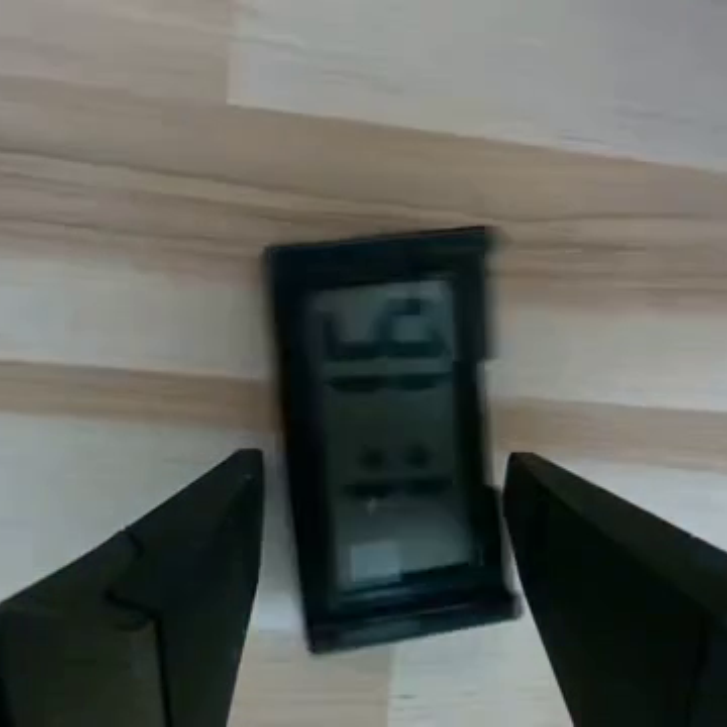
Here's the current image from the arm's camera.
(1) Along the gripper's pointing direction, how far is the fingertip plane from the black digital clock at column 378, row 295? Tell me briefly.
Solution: Roughly 9 mm.
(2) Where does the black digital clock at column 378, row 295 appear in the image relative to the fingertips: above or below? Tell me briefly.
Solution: In the image, the black digital clock at column 378, row 295 is above the fingertips.
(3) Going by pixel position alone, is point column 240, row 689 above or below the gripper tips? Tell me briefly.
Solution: Point column 240, row 689 appears below the gripper tips in the picture.
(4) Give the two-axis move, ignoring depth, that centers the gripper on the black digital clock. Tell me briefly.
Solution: 2 mm to the left and 29 mm up.
